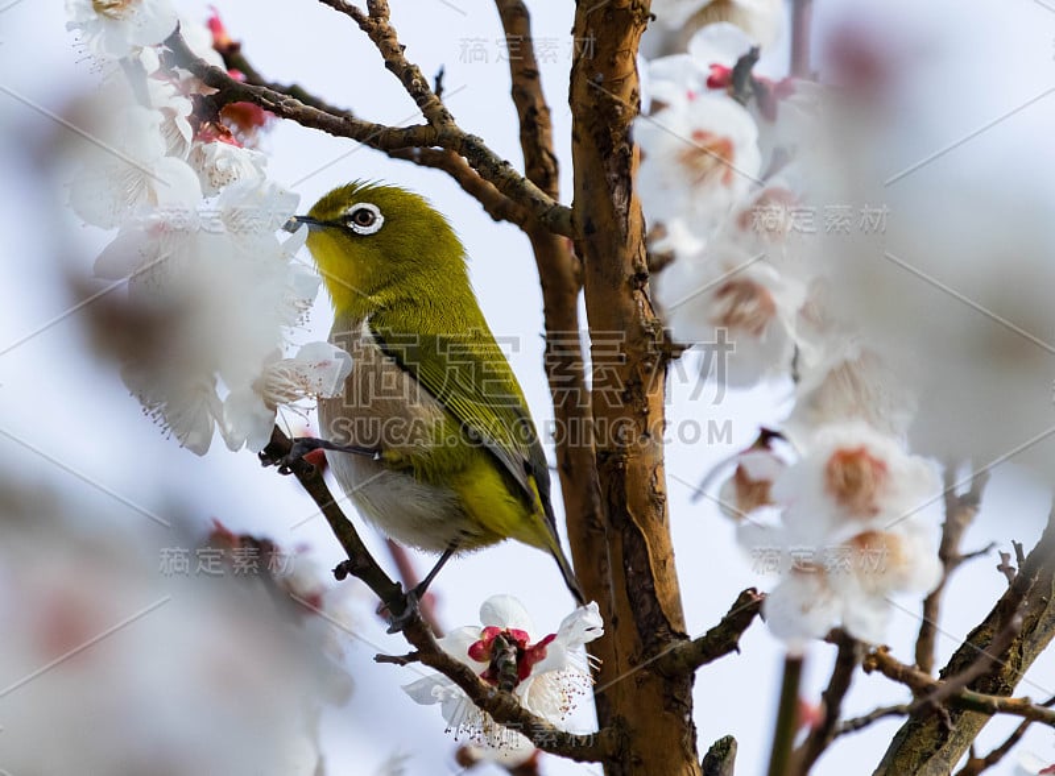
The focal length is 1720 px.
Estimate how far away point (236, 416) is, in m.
0.257
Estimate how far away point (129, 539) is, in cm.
27.1
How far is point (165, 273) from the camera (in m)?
0.247
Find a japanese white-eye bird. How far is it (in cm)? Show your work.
Pixel: (422, 384)
Endpoints: (351, 186), (580, 601)
Size in the image = √((580 − 351)² + (601 − 186)²) = 474 px
Real size ≈ 10.3 cm
Distance from the camera = focal length × real size ÷ size in the image = 1720 × 10.3 ÷ 474 = 37.4 cm
